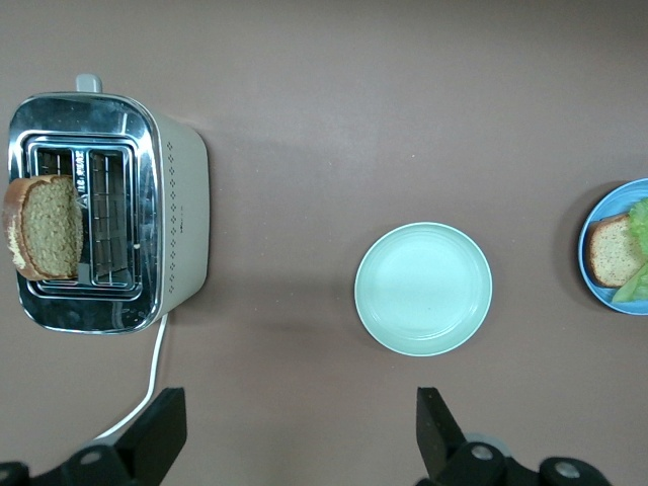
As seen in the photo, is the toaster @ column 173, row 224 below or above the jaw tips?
Above
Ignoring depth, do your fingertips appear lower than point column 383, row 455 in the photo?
No
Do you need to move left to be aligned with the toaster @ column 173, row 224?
Yes
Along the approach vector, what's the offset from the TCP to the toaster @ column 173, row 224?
28 centimeters
